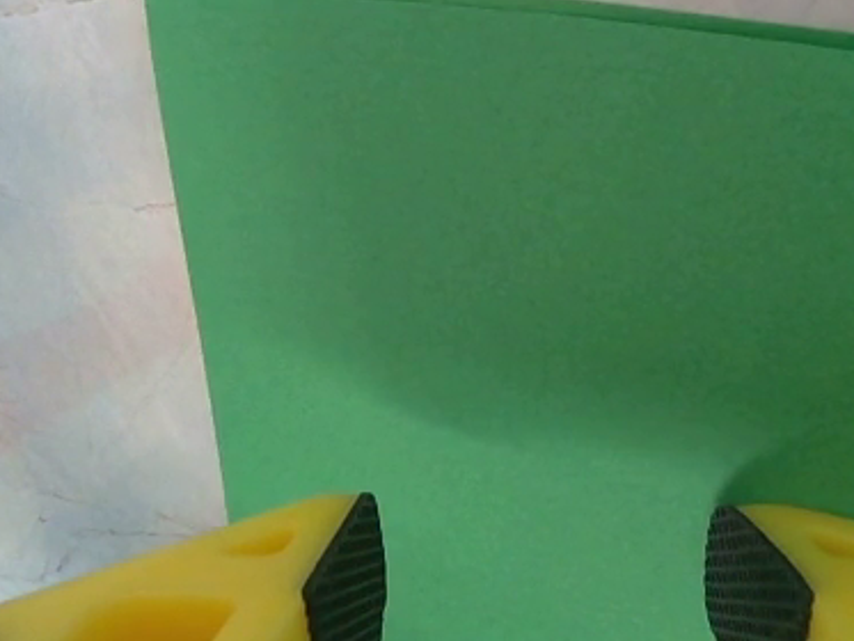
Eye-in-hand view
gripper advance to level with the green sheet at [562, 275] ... 0.8 centimetres
